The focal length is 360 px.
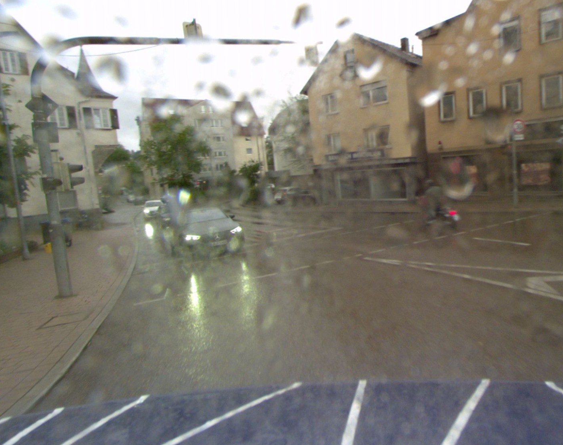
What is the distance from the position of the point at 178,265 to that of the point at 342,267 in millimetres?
5981

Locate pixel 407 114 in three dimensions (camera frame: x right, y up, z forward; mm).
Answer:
(7503, 6377, 20188)

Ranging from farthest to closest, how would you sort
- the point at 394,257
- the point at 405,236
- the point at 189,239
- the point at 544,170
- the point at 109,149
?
the point at 109,149 → the point at 544,170 → the point at 189,239 → the point at 405,236 → the point at 394,257

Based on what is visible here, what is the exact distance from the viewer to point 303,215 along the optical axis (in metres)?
23.1

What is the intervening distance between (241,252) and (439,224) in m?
6.47

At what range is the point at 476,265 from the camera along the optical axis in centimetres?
656

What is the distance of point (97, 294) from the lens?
31.0 ft

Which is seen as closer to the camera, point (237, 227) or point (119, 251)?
point (237, 227)

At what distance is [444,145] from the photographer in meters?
18.5

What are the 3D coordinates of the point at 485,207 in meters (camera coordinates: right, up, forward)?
(9.62, 0.66, 15.54)

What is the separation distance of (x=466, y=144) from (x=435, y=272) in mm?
13896

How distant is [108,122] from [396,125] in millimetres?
20540

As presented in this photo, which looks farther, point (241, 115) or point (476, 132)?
point (241, 115)

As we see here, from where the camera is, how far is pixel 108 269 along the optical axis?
13.0m

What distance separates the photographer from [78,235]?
24895mm

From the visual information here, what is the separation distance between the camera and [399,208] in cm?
1996

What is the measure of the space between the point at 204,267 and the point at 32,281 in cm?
475

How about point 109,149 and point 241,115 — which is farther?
point 241,115

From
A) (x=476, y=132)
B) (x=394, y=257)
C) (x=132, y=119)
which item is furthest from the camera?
(x=132, y=119)

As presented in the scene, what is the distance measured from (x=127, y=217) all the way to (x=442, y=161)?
93.5ft

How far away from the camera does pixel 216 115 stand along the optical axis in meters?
69.6

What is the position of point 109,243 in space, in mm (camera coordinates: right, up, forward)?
(-8106, -965, 20584)

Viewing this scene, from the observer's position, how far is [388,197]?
79.9 ft
